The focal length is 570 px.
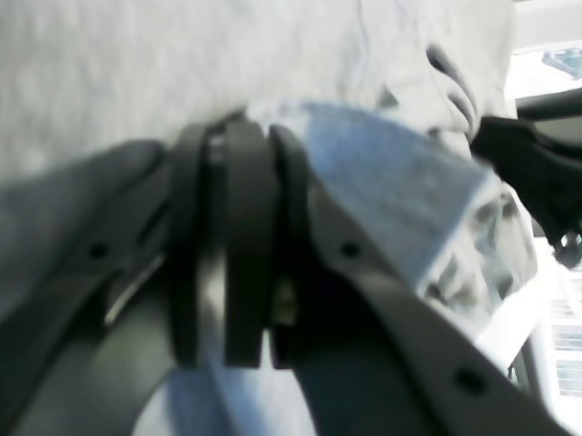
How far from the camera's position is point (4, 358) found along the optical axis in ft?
0.206

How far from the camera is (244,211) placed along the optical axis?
9.4 centimetres

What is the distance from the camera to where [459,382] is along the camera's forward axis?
0.068 m

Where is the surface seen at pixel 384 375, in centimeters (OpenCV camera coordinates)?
(1.1, 1.9, 7.2)

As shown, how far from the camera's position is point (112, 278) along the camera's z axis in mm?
78

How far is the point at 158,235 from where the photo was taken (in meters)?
0.091

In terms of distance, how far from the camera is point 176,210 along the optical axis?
0.093 metres

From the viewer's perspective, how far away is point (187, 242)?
9.2 centimetres

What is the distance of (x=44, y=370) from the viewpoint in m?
0.062

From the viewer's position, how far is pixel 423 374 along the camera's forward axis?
6.6 cm
